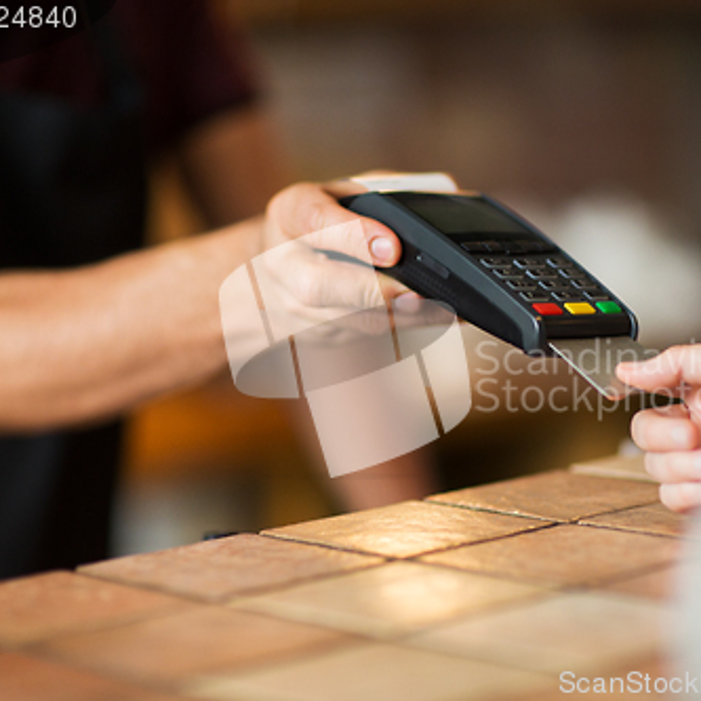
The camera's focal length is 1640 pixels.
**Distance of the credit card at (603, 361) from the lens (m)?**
~0.914 metres

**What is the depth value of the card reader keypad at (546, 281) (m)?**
~0.933 metres

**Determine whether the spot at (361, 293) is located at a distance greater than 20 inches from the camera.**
yes

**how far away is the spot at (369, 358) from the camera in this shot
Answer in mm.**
~1307 millimetres

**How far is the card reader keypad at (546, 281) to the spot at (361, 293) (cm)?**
~15.2 centimetres

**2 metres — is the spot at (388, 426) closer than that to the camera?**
yes

